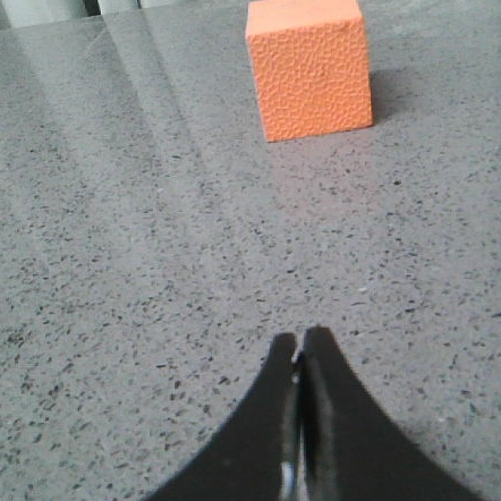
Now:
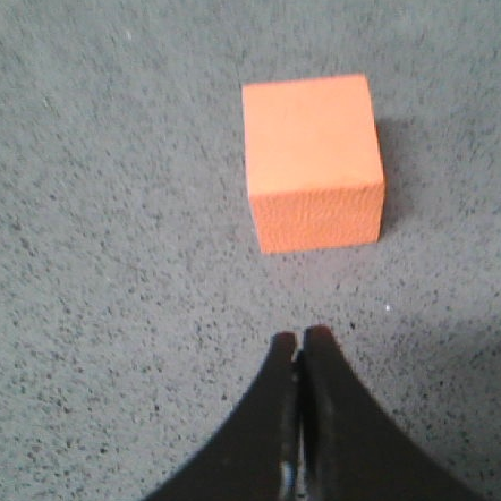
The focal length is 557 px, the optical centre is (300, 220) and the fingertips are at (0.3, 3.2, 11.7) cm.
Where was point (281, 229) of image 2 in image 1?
[280, 96]
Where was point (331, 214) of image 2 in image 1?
[322, 71]
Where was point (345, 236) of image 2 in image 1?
[339, 110]
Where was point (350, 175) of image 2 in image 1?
[332, 12]
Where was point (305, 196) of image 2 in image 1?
[295, 38]
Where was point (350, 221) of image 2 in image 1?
[341, 84]
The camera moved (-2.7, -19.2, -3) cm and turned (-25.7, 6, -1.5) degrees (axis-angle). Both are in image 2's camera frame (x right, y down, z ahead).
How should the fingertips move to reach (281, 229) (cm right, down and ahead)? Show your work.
Match in image 1: (280, 96)
Lens distortion: small
Without the rotation = (280, 96) rotated by (25.7, -6, 1.5) degrees = (216, -224)
Disparity in y = -224 - 229 = -453 px
Pixels from centre = -224 - 220 = -444 px
Depth = (focal length * move down - pixels from centre * move ahead) / disparity = (557 * (-19.2) - (-444) * (-3)) / (-453) = (-10694.4 - 1332) / (-453) = -12026.4 / (-453) = 26.5 cm
Right of the camera = (x - centre x) * depth / focal length = (281 - 300) * 26.5 / 557 = -0.9 cm
Down from the camera = (y - centre y) * depth / focal length = (229 - 220) * 26.5 / 557 = 0.4 cm
Offset = (right, down, depth) - fingertips = (-0.9, 0.4, 26.5) - (0.3, 3.2, 11.7) = (-1.2, -2.8, 14.8) cm
Is that point where the fingertips would close? no
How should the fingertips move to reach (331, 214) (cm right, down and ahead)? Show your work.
Match in image 1: (322, 71)
Lens distortion: small
Without the rotation = (322, 71) rotated by (25.7, -6, 1.5) degrees = (269, -259)
Disparity in y = -259 - 214 = -473 px
Pixels from centre = -259 - 220 = -479 px
Depth = (focal length * move down - pixels from centre * move ahead) / disparity = (557 * (-19.2) - (-479) * (-3)) / (-473) = (-10694.4 - 1437) / (-473) = -12131.4 / (-473) = 25.6 cm
Right of the camera = (x - centre x) * depth / focal length = (331 - 300) * 25.6 / 557 = 1.4 cm
Down from the camera = (y - centre y) * depth / focal length = (214 - 220) * 25.6 / 557 = -0.3 cm
Offset = (right, down, depth) - fingertips = (1.4, -0.3, 25.6) - (0.3, 3.2, 11.7) = (1.1, -3.5, 13.9) cm
Is that point where the fingertips would close? no
